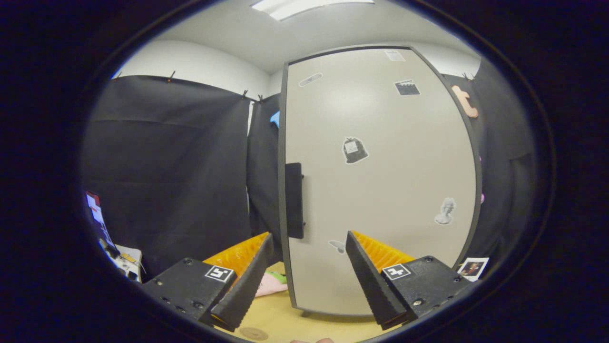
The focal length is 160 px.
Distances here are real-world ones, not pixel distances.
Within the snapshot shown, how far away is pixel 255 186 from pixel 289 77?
0.949 m

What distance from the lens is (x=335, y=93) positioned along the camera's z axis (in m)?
0.264

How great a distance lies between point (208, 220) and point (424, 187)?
1.029m

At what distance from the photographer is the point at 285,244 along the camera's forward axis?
0.291m

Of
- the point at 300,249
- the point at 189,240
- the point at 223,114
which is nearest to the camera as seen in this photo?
the point at 300,249

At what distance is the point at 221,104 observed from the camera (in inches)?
39.09

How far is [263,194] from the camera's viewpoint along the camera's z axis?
1085 mm

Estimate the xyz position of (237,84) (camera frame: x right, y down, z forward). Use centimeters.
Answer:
(-88.2, -132.8, 147.2)

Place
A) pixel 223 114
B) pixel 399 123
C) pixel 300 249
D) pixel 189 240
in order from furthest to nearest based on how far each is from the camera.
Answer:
1. pixel 223 114
2. pixel 189 240
3. pixel 300 249
4. pixel 399 123

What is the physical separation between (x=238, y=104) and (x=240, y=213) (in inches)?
40.78

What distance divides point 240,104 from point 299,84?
1.080 metres

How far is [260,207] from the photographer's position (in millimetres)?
1087

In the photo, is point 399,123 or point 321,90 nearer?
point 399,123

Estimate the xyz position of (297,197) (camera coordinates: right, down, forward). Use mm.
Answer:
(-15, 44, 253)

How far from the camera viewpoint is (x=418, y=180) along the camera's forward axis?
18.8cm

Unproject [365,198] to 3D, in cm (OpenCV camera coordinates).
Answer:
(9.7, 4.4, 22.9)

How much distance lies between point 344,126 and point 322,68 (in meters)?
0.203

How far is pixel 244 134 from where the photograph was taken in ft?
3.752

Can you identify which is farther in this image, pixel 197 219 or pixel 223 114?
pixel 223 114

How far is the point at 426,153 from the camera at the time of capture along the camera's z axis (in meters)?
0.183

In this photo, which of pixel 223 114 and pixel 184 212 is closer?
pixel 184 212

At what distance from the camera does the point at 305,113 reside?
29.3cm

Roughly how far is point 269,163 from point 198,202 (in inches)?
23.27
